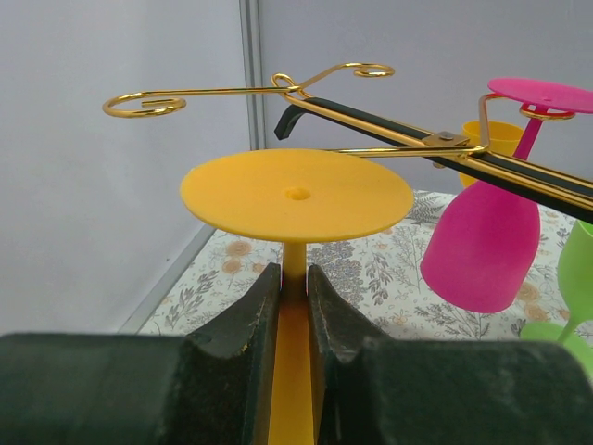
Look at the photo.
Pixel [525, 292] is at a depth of 479 mm.
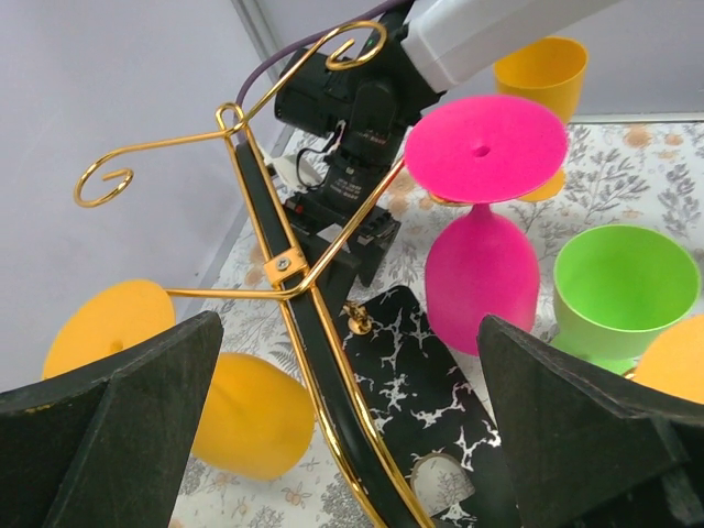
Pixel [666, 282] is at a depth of 289 mm.
